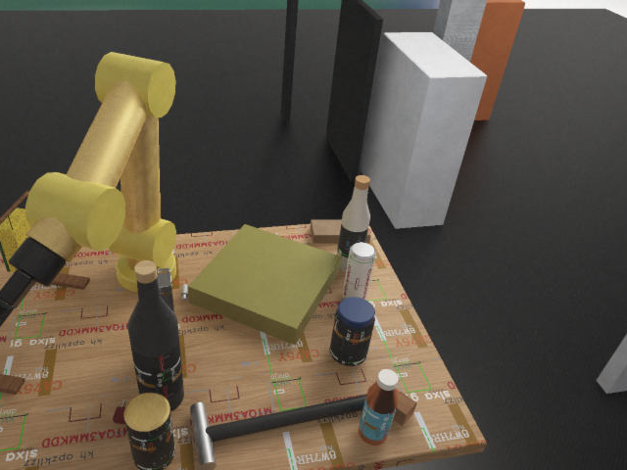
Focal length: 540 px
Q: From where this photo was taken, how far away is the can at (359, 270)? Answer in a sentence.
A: I'd estimate 110.4 cm.
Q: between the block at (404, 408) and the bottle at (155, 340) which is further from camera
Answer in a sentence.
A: I'd go with the block.
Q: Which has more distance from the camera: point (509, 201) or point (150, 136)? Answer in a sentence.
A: It's point (509, 201).
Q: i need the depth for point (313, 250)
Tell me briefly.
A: Close to 122.5 cm.
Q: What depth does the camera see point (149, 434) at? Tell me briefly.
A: Roughly 76.3 cm.
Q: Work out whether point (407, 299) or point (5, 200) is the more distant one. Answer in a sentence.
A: Point (5, 200) sits farther back.
